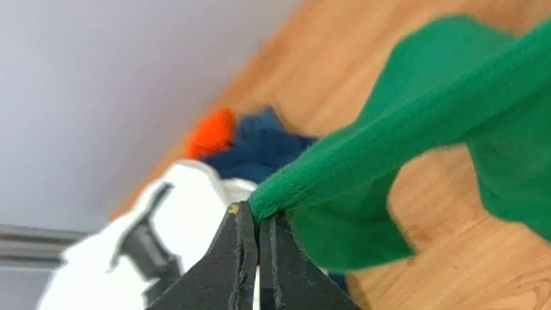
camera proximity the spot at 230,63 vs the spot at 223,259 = spot at 223,259
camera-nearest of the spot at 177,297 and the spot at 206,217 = spot at 177,297
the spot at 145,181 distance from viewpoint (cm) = 66.1
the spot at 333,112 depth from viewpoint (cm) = 51.7
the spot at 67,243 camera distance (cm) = 65.9
